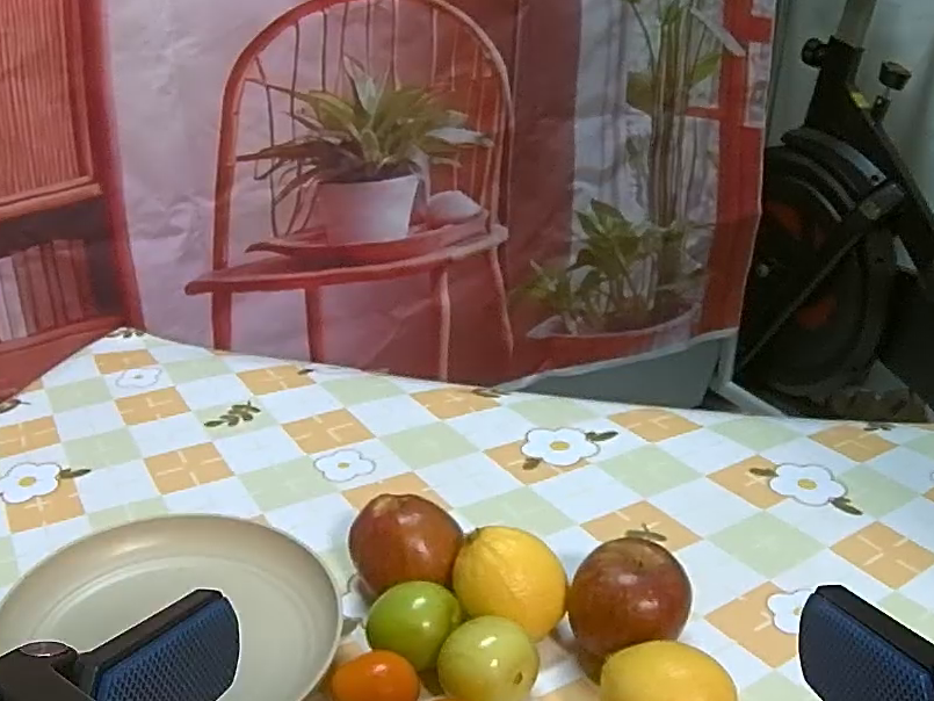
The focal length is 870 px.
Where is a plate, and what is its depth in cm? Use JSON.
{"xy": [109, 577], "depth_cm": 46.0}
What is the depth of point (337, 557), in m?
0.508
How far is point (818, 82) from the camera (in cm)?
140.3
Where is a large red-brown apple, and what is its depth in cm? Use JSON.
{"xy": [631, 593], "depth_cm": 41.0}
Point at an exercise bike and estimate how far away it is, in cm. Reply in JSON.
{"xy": [858, 284], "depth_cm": 142.5}
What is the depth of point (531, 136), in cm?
119.7
